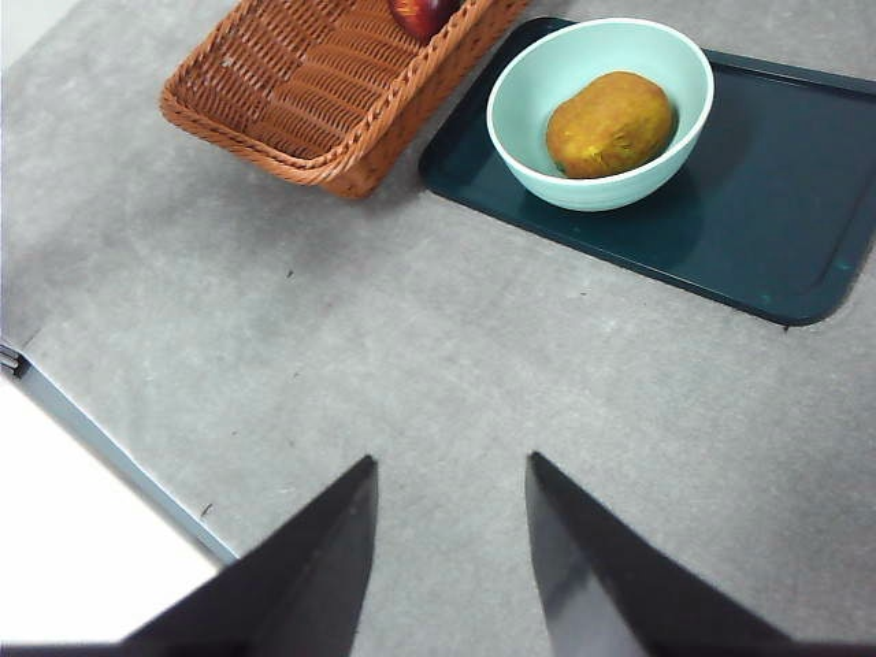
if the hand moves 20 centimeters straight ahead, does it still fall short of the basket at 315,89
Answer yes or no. Yes.
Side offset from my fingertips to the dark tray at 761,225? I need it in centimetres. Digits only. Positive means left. -17.1
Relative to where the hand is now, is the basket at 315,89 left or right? left
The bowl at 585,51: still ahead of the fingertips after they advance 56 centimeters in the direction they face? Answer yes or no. No.
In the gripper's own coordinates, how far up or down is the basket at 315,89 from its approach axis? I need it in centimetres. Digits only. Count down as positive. -7.0
